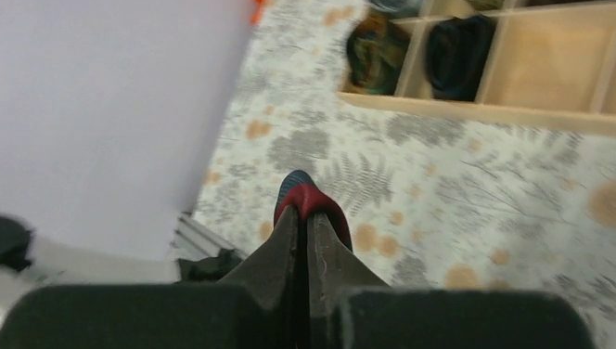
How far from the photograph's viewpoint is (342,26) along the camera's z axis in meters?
0.695

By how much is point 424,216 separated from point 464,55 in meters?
0.198

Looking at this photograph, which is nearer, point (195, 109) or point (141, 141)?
point (141, 141)

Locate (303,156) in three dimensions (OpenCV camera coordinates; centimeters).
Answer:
(-0.7, -3.1, 69.1)

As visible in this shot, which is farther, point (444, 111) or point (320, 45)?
point (320, 45)

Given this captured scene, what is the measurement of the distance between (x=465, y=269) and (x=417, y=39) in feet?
0.956

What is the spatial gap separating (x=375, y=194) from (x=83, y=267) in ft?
1.307

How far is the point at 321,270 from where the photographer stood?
0.278ft

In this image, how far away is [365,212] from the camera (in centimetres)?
57.1

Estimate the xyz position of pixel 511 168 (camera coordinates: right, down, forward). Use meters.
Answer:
(0.227, -0.007, 0.445)

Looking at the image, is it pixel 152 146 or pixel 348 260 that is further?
pixel 152 146

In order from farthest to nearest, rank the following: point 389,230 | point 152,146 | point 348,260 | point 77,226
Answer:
point 152,146 > point 77,226 > point 389,230 > point 348,260

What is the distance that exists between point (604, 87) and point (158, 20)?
77.1 centimetres

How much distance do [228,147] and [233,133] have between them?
0.104 ft

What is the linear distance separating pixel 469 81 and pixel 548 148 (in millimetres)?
108

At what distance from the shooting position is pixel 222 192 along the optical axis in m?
0.841

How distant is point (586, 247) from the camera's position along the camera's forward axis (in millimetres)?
380

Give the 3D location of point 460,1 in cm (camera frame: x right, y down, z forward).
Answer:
(20.2, -23.0, 52.3)

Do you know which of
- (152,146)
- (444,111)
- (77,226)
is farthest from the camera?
(152,146)

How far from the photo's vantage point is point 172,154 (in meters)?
0.895

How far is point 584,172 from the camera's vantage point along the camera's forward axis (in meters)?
0.394

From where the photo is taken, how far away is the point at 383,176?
56.4cm

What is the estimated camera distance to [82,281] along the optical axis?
0.498 m
